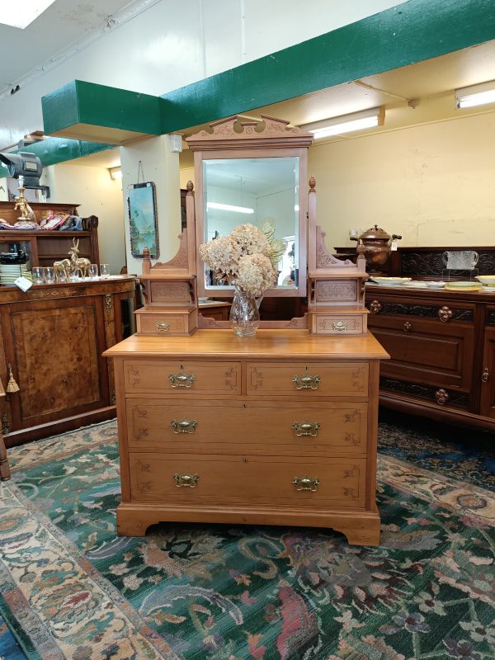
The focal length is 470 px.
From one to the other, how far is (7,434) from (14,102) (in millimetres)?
7080

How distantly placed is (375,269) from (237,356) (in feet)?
8.20

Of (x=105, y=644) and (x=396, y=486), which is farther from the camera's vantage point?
(x=396, y=486)

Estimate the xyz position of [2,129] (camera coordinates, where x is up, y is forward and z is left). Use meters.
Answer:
(3.73, 8.72, 4.54)

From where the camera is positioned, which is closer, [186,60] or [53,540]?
[53,540]

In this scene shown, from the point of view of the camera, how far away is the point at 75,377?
3908mm

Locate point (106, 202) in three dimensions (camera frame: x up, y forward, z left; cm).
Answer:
(198, 730, 219)

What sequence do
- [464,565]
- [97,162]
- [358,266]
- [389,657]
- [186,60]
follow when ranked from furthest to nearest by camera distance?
[97,162], [186,60], [358,266], [464,565], [389,657]

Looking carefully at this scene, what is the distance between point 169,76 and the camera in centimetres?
499

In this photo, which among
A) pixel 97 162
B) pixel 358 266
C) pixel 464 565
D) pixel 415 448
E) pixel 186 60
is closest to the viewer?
pixel 464 565

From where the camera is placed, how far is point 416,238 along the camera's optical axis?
4602 mm

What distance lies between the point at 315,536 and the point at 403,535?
0.45 m

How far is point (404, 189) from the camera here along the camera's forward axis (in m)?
4.63

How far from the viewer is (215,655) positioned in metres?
1.72

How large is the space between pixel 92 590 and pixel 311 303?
5.76ft

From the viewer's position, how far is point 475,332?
10.4 ft

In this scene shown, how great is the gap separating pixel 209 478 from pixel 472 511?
1.49 metres

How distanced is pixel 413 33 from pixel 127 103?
109 inches

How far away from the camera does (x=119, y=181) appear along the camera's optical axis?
24.1 ft

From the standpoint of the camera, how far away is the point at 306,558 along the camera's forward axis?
2.25 meters

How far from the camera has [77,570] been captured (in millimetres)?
2197

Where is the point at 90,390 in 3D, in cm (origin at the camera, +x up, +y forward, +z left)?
(-52, 401, 134)

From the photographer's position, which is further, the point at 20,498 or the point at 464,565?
the point at 20,498
